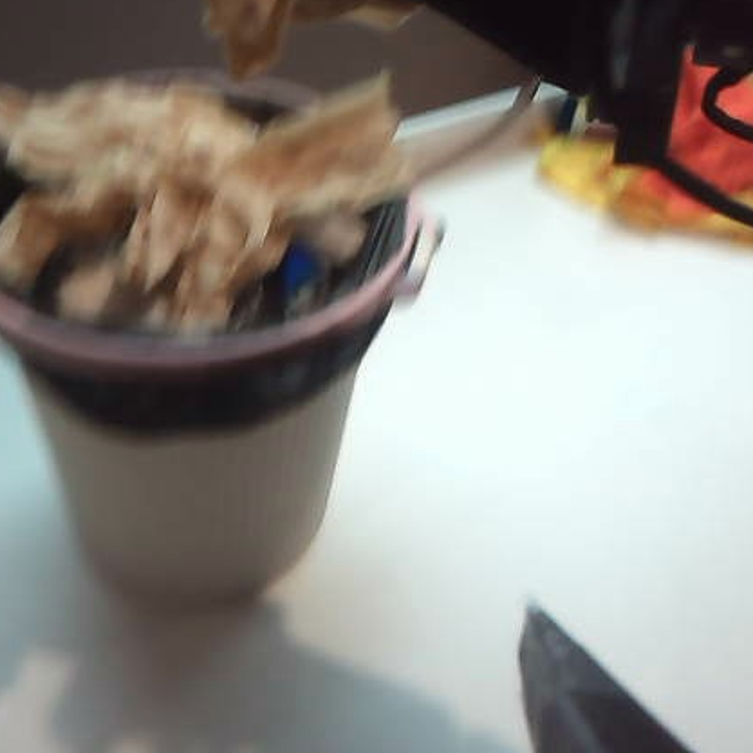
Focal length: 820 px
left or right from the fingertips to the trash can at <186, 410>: Left.
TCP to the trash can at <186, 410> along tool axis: 236 millimetres.
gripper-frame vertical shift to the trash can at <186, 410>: 133 millimetres down.
